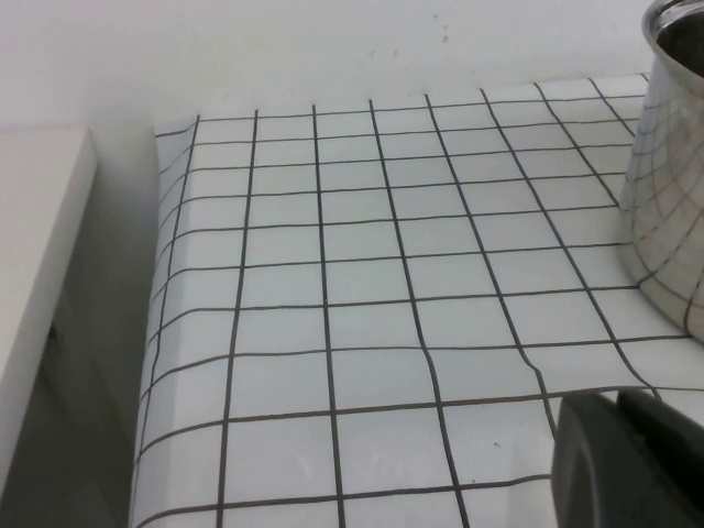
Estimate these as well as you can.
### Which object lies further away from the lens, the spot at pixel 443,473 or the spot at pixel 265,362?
The spot at pixel 265,362 is the more distant one.

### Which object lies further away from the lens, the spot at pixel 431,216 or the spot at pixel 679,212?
The spot at pixel 431,216 is the more distant one.

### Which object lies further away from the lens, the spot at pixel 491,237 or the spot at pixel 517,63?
The spot at pixel 517,63 is the more distant one.

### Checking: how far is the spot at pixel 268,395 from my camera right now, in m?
Looks like 0.322 meters.

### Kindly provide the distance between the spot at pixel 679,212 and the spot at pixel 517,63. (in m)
I'd say 0.306 meters.

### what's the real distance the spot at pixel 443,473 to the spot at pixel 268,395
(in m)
Around 0.091 meters, point to point.

